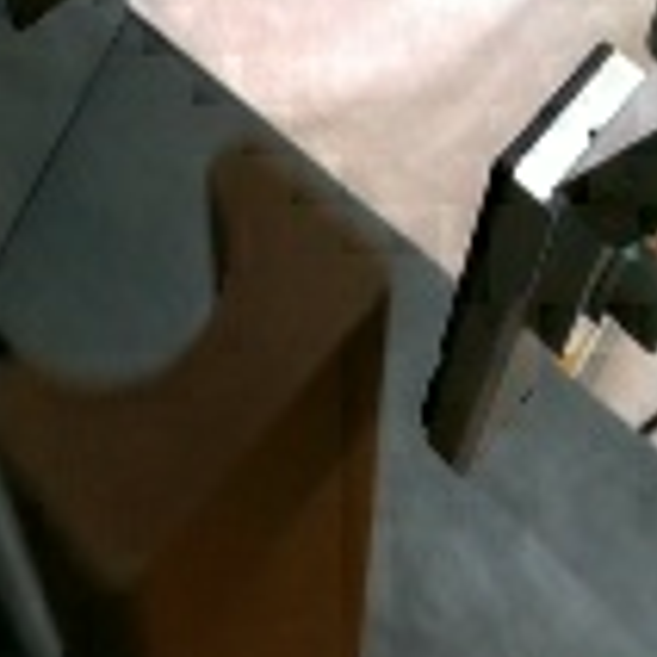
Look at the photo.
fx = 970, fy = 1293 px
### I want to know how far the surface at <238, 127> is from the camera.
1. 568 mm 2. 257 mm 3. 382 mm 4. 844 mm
1.

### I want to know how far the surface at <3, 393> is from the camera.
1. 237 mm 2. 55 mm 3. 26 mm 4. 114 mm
4.

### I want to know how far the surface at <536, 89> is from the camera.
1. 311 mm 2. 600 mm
2.

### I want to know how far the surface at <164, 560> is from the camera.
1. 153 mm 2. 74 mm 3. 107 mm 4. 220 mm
3.

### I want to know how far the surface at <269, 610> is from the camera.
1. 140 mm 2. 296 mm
1.

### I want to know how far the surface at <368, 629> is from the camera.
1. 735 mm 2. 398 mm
2.

